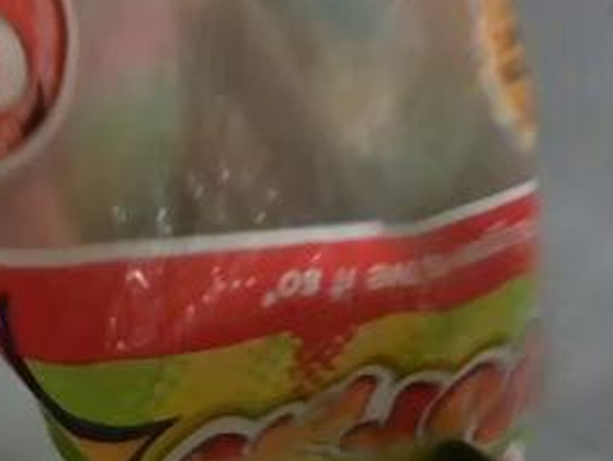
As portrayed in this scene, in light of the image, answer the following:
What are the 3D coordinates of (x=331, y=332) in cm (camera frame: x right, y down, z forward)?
(0.2, 1.0, 7.7)

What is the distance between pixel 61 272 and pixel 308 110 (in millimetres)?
29

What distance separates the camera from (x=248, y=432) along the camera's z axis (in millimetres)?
78

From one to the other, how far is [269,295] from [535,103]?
7.5cm

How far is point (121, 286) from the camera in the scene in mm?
67

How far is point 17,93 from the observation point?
0.204 ft

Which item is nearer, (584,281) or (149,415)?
(149,415)

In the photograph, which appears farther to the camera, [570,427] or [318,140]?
[570,427]

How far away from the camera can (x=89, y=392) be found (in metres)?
0.069

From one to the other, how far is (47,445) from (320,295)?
83 mm

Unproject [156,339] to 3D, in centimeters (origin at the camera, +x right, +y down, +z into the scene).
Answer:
(-1.4, 1.0, 6.9)

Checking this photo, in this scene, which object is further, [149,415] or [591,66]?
[591,66]

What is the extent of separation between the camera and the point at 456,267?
0.084 m

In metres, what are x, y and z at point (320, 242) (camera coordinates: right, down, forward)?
(0.001, 0.001, 0.075)

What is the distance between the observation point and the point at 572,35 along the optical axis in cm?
12.9

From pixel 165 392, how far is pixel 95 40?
0.110 ft

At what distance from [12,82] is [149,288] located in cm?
2.2

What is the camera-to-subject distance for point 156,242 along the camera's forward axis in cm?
6.8

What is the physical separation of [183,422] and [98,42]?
0.037 metres

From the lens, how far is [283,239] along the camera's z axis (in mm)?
73

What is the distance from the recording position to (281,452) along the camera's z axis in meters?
0.081
